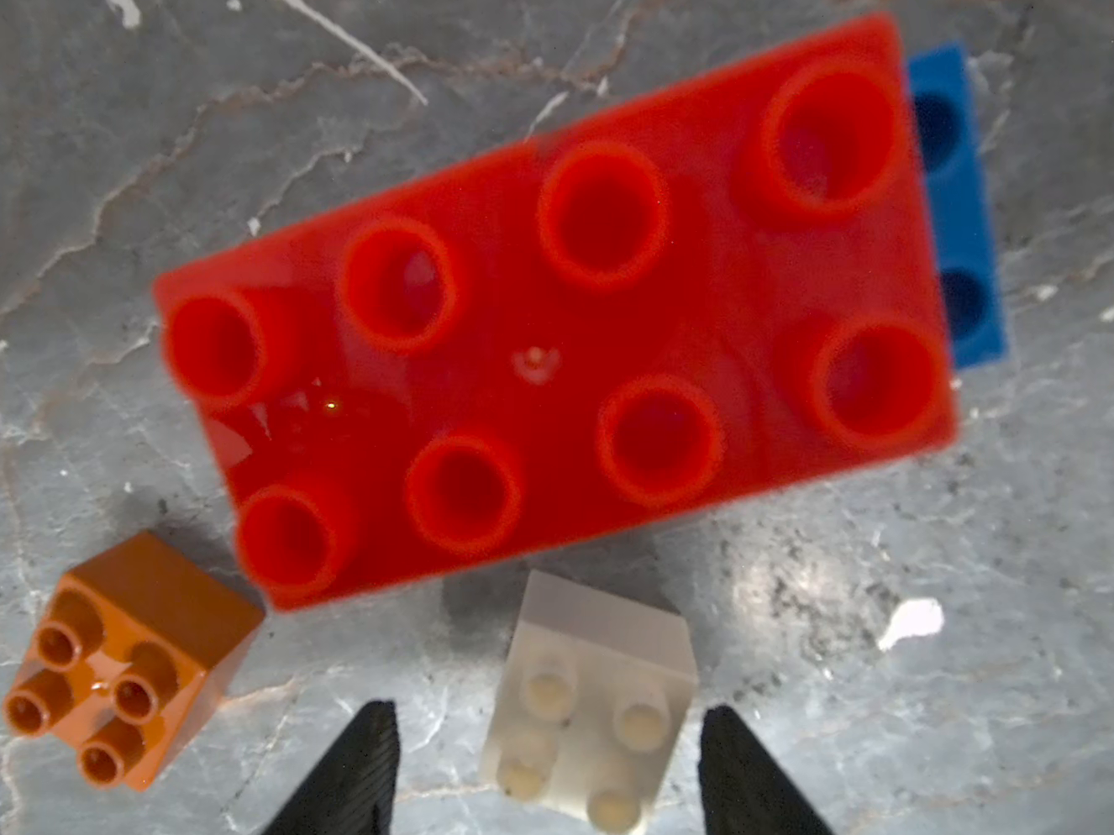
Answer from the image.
The true width of the white square lego brick at [594, 706] is 31 mm.
The 3D distance between the brown square brick at [128, 664] and the white square lego brick at [594, 706] comes to 85 mm.
In this image, the depth of the white square lego brick at [594, 706] is roughly 95 mm.
